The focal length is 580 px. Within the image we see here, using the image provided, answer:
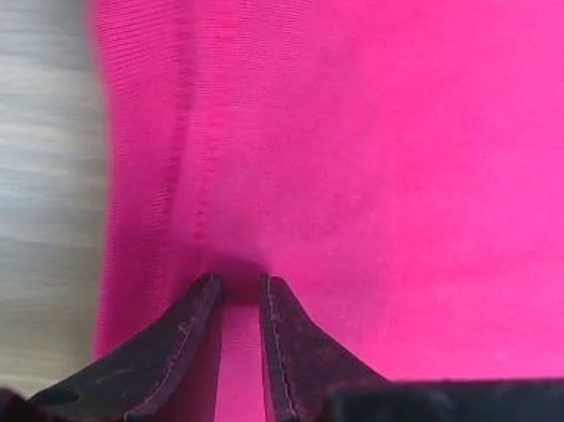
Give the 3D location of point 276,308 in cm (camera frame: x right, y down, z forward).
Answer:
(-0.1, 1.9, 11.5)

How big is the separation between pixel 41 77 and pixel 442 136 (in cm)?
9.9

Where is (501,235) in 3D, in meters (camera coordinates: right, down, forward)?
(0.063, 0.007, 0.167)

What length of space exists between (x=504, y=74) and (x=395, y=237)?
0.166 ft

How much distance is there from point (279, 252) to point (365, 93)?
4.7cm

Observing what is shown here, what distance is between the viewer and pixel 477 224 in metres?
0.164

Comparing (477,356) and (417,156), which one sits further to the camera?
(477,356)

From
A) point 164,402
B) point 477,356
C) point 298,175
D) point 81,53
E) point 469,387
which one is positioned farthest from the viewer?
point 477,356

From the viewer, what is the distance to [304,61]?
13.8cm

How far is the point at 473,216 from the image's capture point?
163 mm

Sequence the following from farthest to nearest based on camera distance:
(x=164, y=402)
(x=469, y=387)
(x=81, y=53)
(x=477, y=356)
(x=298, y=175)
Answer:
(x=477, y=356), (x=298, y=175), (x=81, y=53), (x=164, y=402), (x=469, y=387)

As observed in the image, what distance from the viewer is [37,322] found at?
0.479ft

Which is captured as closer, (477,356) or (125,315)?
(125,315)

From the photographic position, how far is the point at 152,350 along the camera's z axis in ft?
0.302

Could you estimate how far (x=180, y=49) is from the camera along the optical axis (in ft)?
0.424

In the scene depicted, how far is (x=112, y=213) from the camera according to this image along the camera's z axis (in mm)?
139

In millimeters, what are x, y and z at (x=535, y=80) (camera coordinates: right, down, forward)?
(66, -34, 152)

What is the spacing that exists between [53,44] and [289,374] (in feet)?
0.291

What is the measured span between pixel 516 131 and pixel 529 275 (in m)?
0.046

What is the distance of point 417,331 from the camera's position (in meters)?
0.172

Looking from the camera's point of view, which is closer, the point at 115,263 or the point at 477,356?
the point at 115,263

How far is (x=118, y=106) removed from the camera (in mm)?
131

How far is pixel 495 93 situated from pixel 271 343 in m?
0.095
